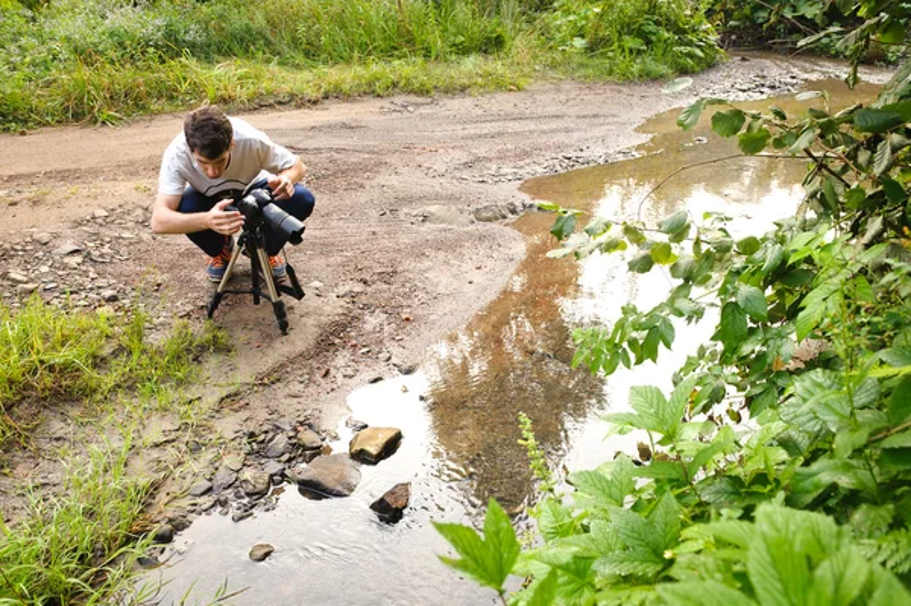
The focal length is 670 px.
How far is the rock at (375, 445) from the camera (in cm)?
292.4
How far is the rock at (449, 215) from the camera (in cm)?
516.0
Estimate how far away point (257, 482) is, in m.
2.79
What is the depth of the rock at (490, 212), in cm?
519.9
